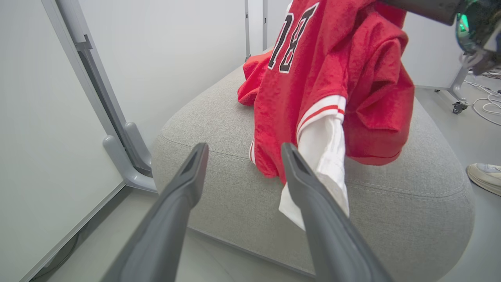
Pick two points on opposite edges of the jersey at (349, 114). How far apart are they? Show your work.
Real size ≈ 15.7 cm
Endpoints: (254, 114), (411, 114)
Apparent size = 411 − 254 = 157 px
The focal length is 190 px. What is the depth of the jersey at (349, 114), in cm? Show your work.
Depth = focal length × real size ÷ apparent size = 190 × 15.7 ÷ 157 = 19.0 cm
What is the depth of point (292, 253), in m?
0.328
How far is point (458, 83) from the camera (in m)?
1.036
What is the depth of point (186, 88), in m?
0.848
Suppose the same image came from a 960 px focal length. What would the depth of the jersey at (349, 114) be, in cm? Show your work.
Depth = focal length × real size ÷ apparent size = 960 × 15.7 ÷ 157 = 96.0 cm
